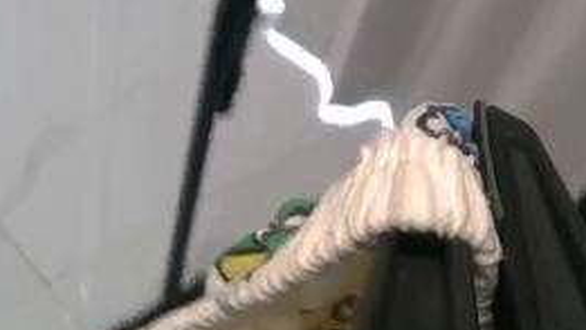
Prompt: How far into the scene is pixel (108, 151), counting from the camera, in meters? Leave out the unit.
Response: 1.30

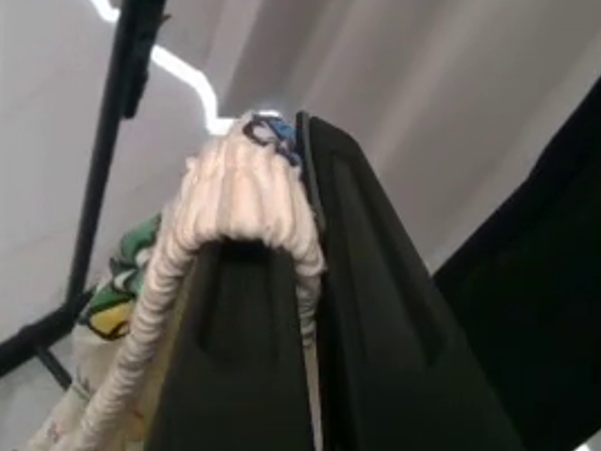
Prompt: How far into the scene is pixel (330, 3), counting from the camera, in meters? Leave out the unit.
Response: 1.15

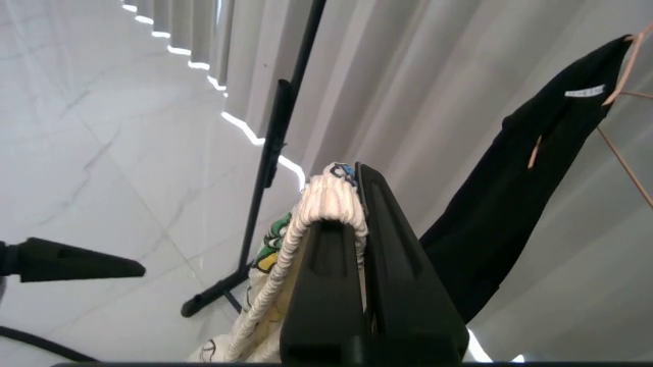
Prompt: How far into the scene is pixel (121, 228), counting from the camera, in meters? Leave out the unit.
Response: 1.09

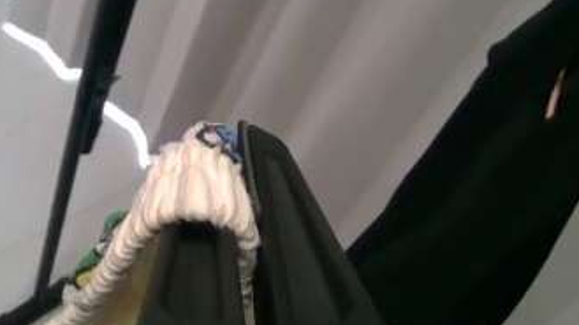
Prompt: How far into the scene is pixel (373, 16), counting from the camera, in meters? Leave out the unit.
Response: 0.99

